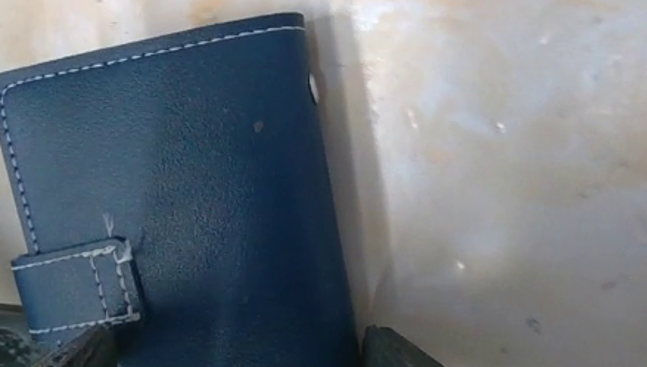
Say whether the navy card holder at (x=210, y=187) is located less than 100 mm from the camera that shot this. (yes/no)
no
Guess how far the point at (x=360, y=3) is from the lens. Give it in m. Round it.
0.14 m
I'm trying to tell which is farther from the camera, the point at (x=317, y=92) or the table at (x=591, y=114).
the point at (x=317, y=92)
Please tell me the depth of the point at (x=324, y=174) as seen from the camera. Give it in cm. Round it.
14 cm
